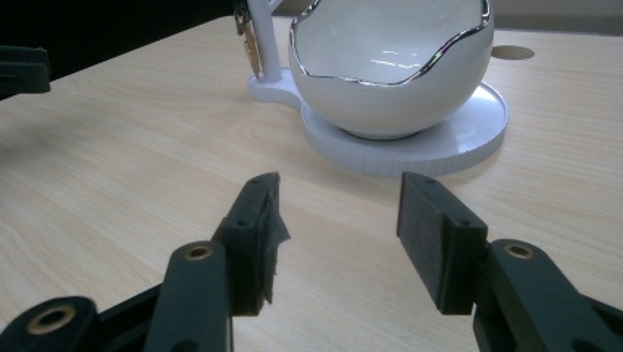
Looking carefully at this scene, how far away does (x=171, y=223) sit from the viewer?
21.2 cm

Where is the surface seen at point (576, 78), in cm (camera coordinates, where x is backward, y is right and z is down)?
(-30.8, 25.8, -9.5)

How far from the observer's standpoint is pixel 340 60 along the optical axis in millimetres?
258

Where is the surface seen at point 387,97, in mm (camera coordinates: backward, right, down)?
(-183, 44, -45)

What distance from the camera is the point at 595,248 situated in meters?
0.165

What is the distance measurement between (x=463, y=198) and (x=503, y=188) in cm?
2.8

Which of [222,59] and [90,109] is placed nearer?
[90,109]

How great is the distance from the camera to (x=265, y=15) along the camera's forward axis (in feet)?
0.995

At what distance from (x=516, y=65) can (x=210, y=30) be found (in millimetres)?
499

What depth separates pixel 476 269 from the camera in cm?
7.3

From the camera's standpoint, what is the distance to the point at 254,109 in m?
0.325

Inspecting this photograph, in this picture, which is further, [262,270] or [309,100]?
[309,100]

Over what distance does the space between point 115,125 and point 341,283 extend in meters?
0.295

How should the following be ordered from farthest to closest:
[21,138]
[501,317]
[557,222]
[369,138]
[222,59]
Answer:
[222,59] > [21,138] > [369,138] > [557,222] > [501,317]

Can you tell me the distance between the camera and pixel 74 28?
616mm

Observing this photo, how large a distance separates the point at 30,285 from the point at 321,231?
0.568 ft

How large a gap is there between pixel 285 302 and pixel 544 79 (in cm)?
32.8

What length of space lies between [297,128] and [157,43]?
0.413 meters

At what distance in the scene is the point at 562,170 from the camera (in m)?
0.212

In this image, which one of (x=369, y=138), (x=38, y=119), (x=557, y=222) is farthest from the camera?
(x=38, y=119)

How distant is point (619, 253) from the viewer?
0.531ft

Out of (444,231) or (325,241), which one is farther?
(325,241)

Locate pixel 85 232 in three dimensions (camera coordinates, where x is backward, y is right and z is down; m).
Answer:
(-0.214, -0.151, 0.038)
